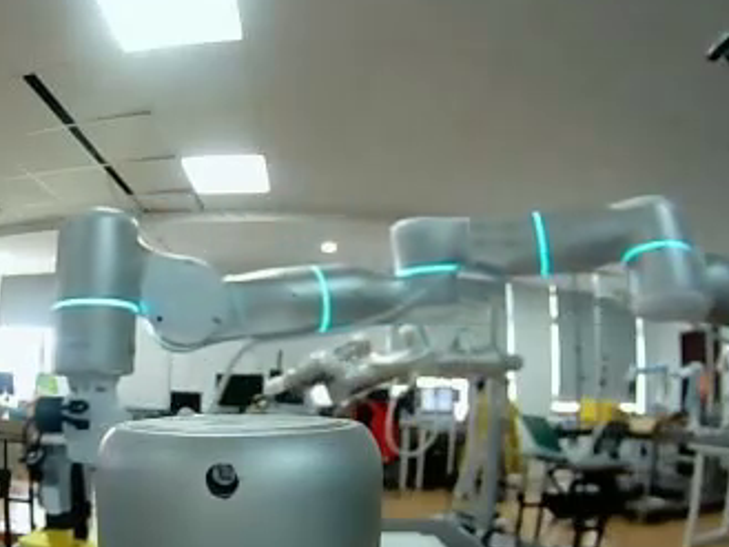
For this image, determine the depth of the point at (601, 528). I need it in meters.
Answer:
1.89
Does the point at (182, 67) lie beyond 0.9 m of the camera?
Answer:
Yes
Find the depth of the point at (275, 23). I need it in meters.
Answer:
1.98
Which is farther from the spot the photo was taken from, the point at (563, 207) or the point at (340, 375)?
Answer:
point at (563, 207)
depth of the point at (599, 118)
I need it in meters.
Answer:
2.60
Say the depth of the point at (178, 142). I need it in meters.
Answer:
2.94
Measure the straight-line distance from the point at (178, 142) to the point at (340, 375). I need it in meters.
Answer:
2.08
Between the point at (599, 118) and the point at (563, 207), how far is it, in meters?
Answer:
1.38
